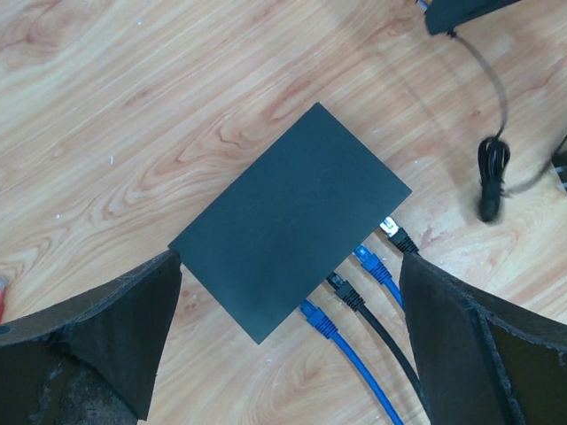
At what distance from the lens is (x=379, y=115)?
31.4 cm

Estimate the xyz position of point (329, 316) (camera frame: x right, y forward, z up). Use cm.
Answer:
(3.5, 29.6, -8.1)

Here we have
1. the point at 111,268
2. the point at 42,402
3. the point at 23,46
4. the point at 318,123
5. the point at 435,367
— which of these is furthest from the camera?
the point at 23,46

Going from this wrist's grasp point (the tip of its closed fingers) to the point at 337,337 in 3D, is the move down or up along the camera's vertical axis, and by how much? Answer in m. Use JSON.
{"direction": "down", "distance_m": 0.073}

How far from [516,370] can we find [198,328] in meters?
0.263

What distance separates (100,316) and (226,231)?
0.197 m

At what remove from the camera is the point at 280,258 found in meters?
0.279

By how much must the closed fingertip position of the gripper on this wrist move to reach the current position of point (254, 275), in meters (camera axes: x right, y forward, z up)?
(-0.023, 0.129, -0.027)

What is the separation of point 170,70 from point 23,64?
0.135m

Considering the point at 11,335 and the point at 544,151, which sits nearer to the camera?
the point at 11,335

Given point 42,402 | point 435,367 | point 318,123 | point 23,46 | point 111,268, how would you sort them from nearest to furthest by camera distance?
1. point 42,402
2. point 435,367
3. point 318,123
4. point 111,268
5. point 23,46

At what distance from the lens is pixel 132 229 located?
31.6 cm

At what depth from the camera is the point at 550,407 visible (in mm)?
63

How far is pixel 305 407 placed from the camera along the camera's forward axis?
0.943ft

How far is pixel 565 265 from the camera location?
0.942 feet

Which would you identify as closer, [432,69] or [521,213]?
[521,213]

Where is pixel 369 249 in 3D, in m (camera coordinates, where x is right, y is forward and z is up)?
(0.068, 0.300, -0.029)

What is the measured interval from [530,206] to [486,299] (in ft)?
0.807

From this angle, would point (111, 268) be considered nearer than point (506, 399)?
No

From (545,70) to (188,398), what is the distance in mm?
391

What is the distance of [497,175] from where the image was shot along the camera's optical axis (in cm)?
28.8

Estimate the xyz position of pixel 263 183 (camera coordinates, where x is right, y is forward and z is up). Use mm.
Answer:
(-15, 287, 21)

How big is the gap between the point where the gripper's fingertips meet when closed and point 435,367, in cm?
6.3

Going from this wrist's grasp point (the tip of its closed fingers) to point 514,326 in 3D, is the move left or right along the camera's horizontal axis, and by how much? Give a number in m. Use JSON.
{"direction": "right", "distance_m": 0.047}

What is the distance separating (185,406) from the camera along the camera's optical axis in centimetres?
29.4

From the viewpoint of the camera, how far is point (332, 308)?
0.296m

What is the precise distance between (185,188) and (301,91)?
4.95 inches
